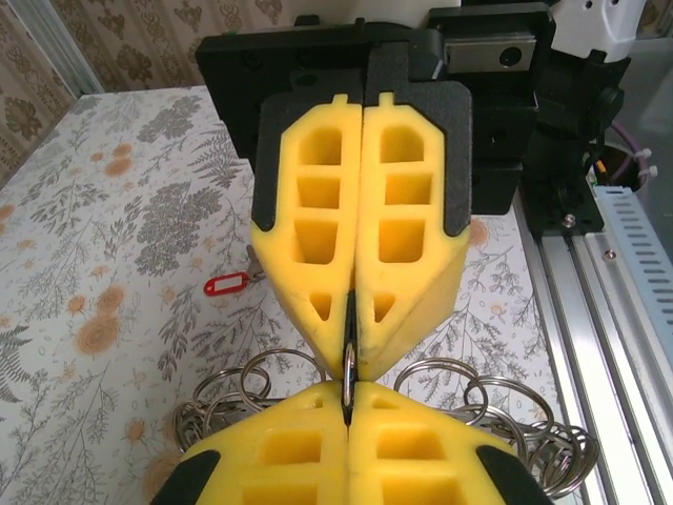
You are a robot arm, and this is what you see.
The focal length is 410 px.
How far is pixel 29,302 located from the keys at 224,283? Give it in cm.
22.6

Give me the direct distance from pixel 449,176 to pixel 327,224. Give it in cm.
3.0

What's the range from the camera to pixel 127,86? Give it in cm.
79.6

Give the depth of the keys at 224,283 relative to the camera. Give it in cm.
43.5

Identify whichever of pixel 29,302 and pixel 69,206 lies farther from the camera.
pixel 69,206

